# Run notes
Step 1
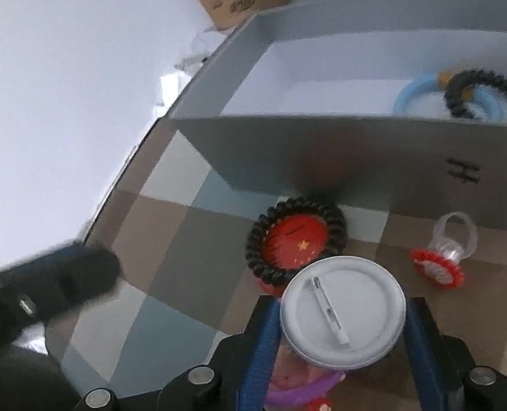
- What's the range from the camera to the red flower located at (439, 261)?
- The distance from the camera to the red flower located at (439, 261) is 4 inches.
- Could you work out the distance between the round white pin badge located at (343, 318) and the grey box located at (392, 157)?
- Between the round white pin badge located at (343, 318) and the grey box located at (392, 157), the distance is 2 inches.
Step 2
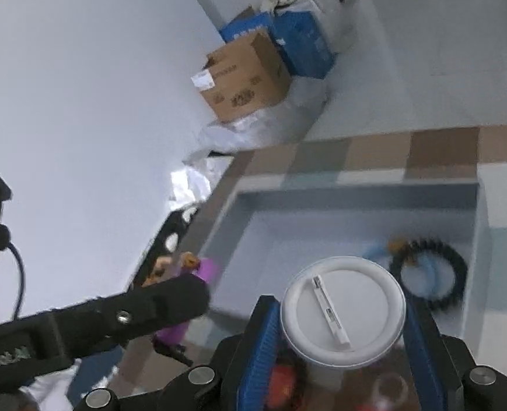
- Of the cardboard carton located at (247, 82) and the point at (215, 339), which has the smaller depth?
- Between the point at (215, 339) and the cardboard carton located at (247, 82), the nearer to the camera turns out to be the point at (215, 339).
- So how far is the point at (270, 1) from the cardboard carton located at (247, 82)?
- The direct distance between the point at (270, 1) and the cardboard carton located at (247, 82) works out to 19 inches.
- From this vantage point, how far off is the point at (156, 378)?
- The camera is separated from the point at (156, 378) by 11 inches.
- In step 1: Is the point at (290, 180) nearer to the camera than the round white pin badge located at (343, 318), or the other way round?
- Out of the round white pin badge located at (343, 318) and the point at (290, 180), closest to the camera is the round white pin badge located at (343, 318).
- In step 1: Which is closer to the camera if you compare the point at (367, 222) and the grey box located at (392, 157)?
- Of the two, the point at (367, 222) and the grey box located at (392, 157), the one nearest the camera is the grey box located at (392, 157).
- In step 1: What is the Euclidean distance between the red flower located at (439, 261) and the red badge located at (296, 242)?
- The real-world distance between the red flower located at (439, 261) and the red badge located at (296, 242) is approximately 3 inches.
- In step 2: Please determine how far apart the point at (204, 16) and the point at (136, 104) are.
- The distance from the point at (204, 16) to the point at (136, 104) is 18 inches.
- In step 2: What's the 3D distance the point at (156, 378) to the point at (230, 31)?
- Taking depth into account, the point at (156, 378) and the point at (230, 31) are 51 inches apart.
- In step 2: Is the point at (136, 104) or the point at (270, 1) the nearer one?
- Of the two, the point at (136, 104) and the point at (270, 1), the one nearest the camera is the point at (136, 104).
